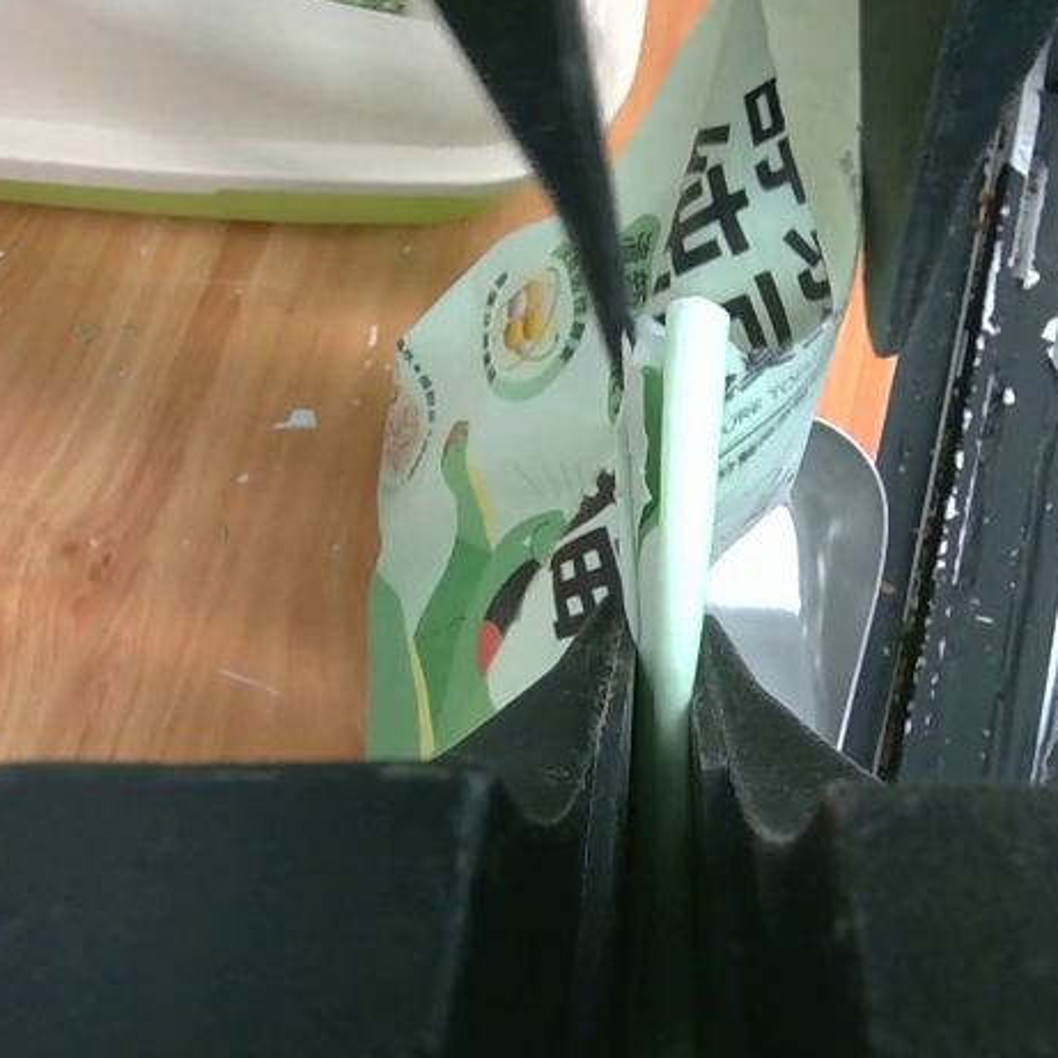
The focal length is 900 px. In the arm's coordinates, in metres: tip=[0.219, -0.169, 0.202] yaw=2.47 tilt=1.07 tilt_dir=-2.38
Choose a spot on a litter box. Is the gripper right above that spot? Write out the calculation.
Litter box: at (129, 83)
Where the gripper would land: (537, 653)
Gap right in the image ≈ -0.124 m
Gap up in the image ≈ 0.139 m
Image right, in the arm's axes = (cos(yaw), sin(yaw)) = (cos(2.47), sin(2.47)) = (-0.783, 0.622)
Image up, in the arm's axes = (-sin(yaw), cos(yaw)) = (-0.622, -0.783)
Move = gap right · image right + gap up · image up = -0.124 · (-0.783, 0.622) + 0.139 · (-0.622, -0.783) = (0.011, -0.186) m
Goal = tip + move = (0.219, -0.169) + (0.011, -0.186) = (0.230, -0.355) m
Length of the move = √(0.011² + (-0.186)²) = 0.186 m
Lined up (within 0.02 m)? 0.186 ≥ 0.02, so no
